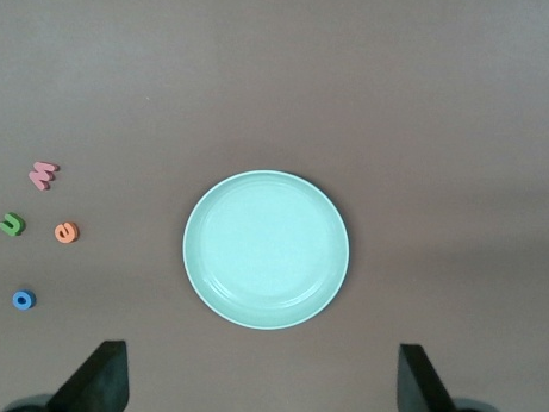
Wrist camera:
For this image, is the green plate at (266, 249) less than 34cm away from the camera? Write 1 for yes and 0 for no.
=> 0
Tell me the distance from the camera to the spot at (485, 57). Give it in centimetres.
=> Approximately 50.4cm
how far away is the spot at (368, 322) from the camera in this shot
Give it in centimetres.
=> Approximately 58.9cm
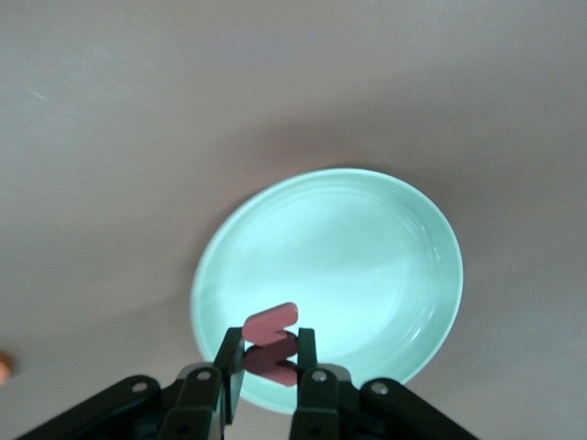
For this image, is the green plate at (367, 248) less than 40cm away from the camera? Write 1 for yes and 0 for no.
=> 1
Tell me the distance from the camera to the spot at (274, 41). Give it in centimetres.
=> Approximately 21.9cm
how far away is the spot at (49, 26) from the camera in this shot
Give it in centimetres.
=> Approximately 19.9cm
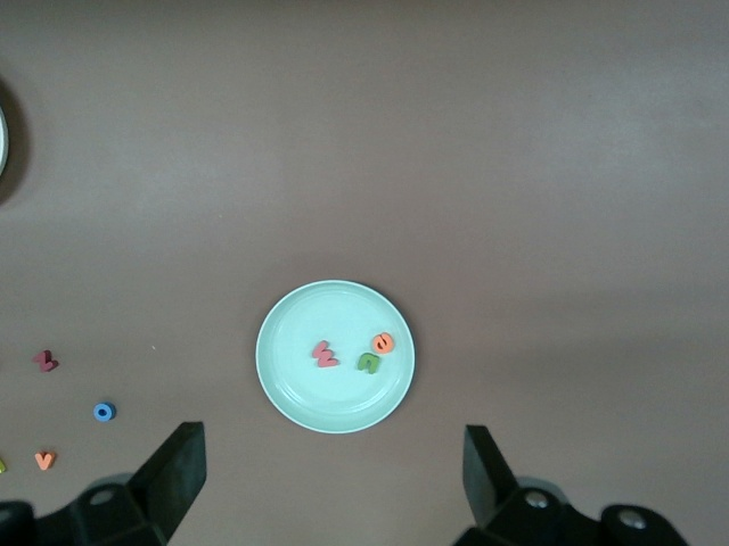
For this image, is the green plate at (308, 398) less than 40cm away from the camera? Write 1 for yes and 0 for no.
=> 0
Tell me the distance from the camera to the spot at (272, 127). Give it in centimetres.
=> Approximately 53.8cm
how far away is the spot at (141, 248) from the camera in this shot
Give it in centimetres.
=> Approximately 56.5cm
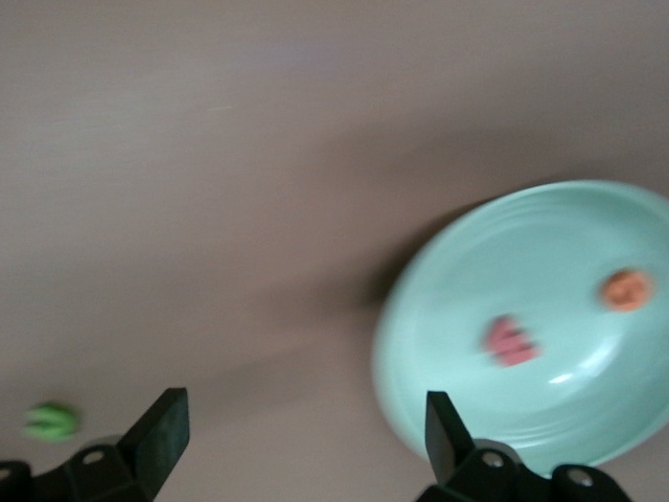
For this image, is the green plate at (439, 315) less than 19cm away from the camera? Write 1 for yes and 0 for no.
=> 0
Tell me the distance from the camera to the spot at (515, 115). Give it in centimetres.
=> Approximately 21.9cm
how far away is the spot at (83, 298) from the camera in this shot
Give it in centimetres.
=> Approximately 24.9cm
